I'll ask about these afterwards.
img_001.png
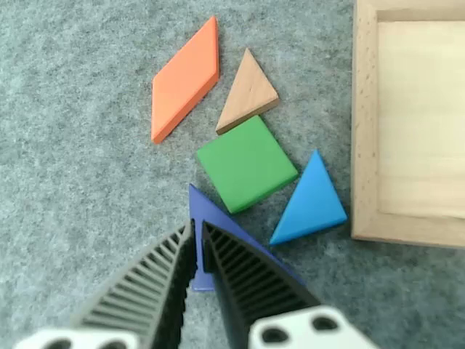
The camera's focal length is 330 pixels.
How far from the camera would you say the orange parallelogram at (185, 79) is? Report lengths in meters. 0.171 m
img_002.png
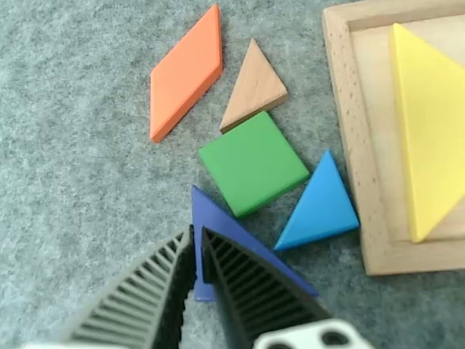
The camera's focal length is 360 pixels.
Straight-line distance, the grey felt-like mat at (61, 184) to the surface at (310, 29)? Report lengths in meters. 0.139 m
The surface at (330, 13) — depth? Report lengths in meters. 0.155 m
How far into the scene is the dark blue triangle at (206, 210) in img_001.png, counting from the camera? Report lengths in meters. 0.141 m
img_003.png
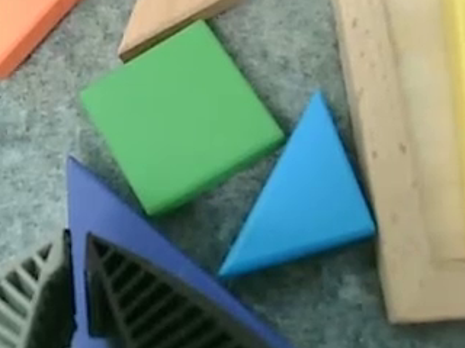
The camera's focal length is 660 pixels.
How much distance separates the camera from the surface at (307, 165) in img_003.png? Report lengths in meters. 0.143 m
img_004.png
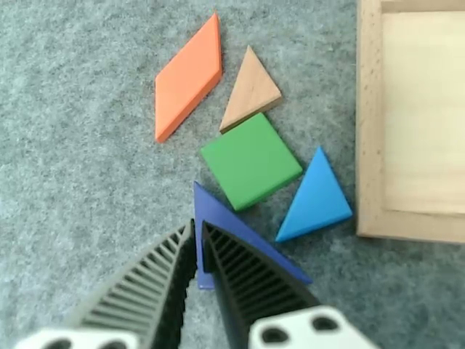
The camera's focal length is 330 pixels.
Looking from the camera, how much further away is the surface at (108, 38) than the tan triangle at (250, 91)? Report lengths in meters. 0.029 m
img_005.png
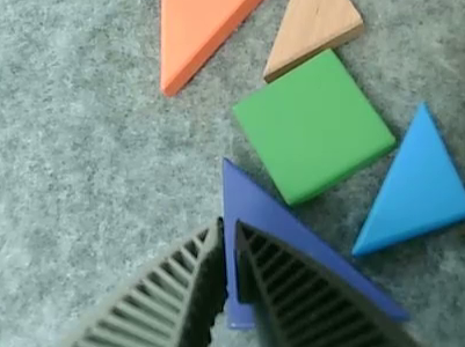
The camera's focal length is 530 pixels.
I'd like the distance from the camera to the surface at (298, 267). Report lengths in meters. 0.109 m
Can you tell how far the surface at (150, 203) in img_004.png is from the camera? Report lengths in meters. 0.163 m
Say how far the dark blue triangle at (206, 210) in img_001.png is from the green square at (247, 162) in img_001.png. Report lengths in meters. 0.029 m
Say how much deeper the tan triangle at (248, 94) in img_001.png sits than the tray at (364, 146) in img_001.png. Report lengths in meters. 0.021 m
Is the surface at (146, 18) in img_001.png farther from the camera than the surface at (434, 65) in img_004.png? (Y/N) Y
